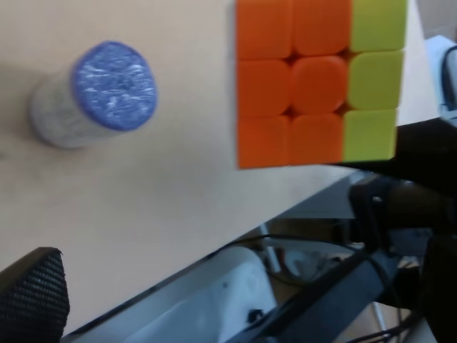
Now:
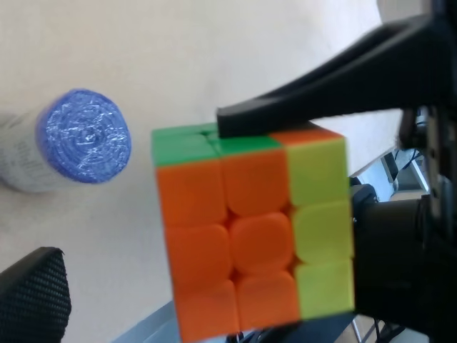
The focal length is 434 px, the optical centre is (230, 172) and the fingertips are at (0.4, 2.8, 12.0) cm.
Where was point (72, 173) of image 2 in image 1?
[100, 118]
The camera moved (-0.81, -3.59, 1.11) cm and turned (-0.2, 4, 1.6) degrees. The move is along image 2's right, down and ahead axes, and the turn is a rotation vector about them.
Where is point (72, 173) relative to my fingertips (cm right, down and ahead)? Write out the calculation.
In image 1: (100, 118)
Lens distortion: small
With the camera's turn undone = (100, 118) rotated by (0.2, -4, -1.6) degrees = (65, 119)
Shift in y = 119 - 173 = -54 px
Pixels from centre = 119 - 172 = -53 px
Depth = (focal length * move down - pixels from centre * move ahead) / shift = (434 * (-3.59) - (-53) * 1.11) / (-54) = (-1558.06 - (-58.83)) / (-54) = -1499.23 / (-54) = 27.8 cm
Right of the camera = (x - centre x) * depth / focal length = (72 - 230) * 27.8 / 434 = -10.1 cm
Down from the camera = (y - centre y) * depth / focal length = (173 - 172) * 27.8 / 434 = 0.1 cm
Offset = (right, down, depth) - fingertips = (-10.1, 0.1, 27.8) - (0.4, 2.8, 12.0) = (-10.5, -2.7, 15.8) cm
Between the fingers? no
